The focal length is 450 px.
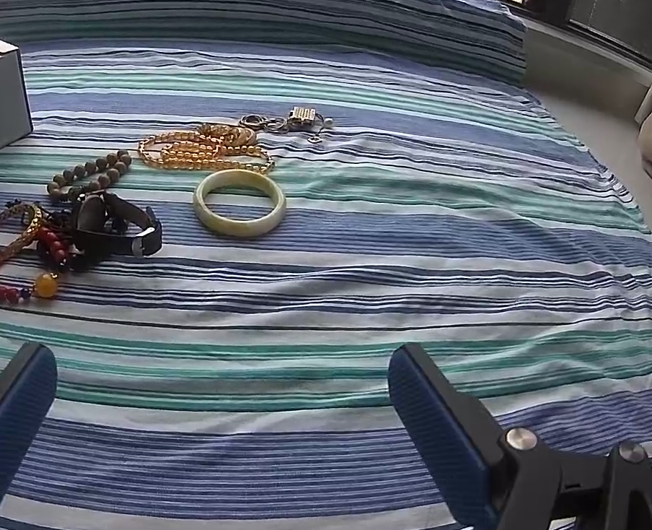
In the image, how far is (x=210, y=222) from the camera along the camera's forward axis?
1.079 feet

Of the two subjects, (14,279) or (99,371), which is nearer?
(99,371)

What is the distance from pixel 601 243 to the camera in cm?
43.7

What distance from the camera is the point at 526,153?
54.1cm

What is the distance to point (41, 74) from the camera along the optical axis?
0.463 metres

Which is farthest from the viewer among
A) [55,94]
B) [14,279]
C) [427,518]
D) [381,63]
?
[381,63]

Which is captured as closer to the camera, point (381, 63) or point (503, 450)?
point (503, 450)

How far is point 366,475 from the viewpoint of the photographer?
229 millimetres

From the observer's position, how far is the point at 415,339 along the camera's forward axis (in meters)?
0.302

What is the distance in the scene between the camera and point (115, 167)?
0.350m

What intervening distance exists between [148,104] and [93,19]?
0.284 m

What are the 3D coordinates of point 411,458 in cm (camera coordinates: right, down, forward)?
(5.5, 11.3, 24.1)

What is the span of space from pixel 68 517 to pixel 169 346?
0.403 feet

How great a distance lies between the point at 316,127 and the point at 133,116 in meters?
0.204

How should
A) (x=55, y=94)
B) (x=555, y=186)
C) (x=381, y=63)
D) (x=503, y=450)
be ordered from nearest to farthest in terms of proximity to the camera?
(x=503, y=450) → (x=55, y=94) → (x=555, y=186) → (x=381, y=63)

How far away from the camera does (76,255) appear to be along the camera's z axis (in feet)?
0.912

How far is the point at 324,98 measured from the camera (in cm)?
52.5

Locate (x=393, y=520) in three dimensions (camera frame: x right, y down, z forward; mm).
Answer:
(44, 139, 213)

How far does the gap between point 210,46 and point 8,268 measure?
479 mm

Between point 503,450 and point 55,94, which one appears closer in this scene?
point 503,450

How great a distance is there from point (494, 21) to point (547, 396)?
2.241 feet

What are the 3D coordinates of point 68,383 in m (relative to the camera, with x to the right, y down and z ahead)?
(-0.146, 0.074, 0.221)

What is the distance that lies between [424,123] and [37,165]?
17.59 inches
